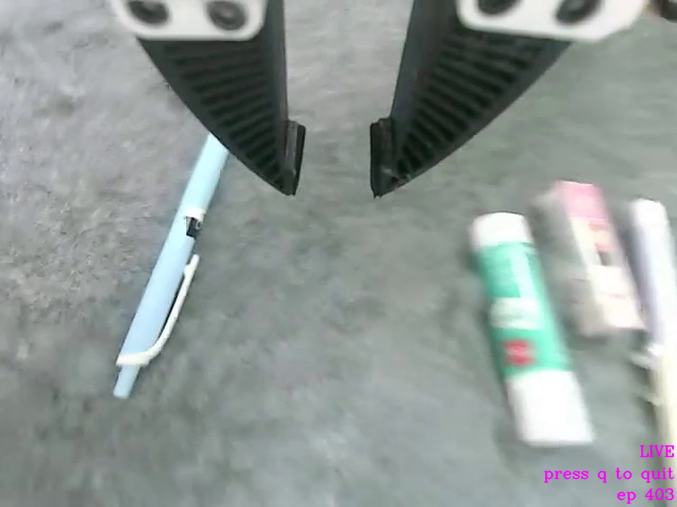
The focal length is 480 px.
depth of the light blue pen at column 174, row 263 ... 19.4 cm
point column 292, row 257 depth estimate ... 20.0 cm
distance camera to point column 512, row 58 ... 8.3 cm
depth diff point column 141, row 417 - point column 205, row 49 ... 9.1 cm
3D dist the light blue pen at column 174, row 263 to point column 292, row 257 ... 4.8 cm
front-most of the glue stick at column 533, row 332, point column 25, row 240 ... The glue stick at column 533, row 332
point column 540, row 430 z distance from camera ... 15.9 cm
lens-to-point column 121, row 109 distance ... 23.1 cm
